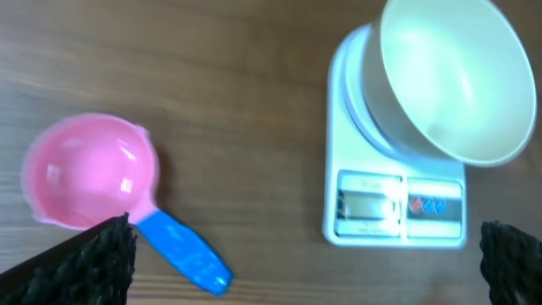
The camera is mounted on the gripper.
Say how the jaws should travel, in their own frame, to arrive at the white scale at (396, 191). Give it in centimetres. Right 7.5 centimeters, down 14.9 centimeters, forward 20.5 centimeters.
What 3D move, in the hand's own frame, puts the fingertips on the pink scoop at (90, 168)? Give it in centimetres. Left 16.1 centimeters, down 8.5 centimeters, forward 14.9 centimeters.
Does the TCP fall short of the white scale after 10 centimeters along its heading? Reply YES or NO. YES.
